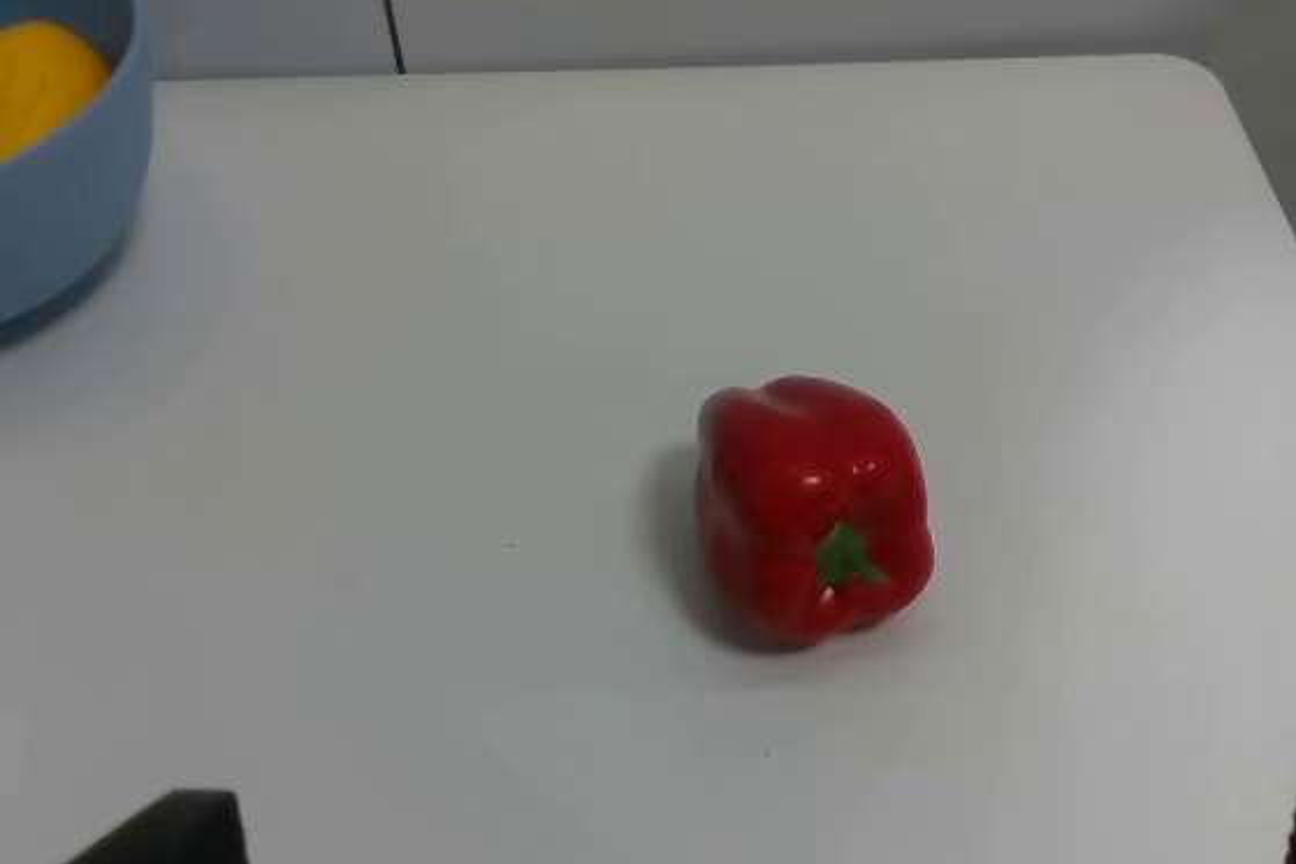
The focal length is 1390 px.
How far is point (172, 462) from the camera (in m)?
0.507
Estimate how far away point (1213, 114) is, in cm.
65.6
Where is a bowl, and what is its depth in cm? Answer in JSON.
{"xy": [68, 200], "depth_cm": 48.9}
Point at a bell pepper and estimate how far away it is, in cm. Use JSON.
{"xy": [810, 508], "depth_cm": 41.8}
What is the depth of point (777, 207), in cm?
60.8
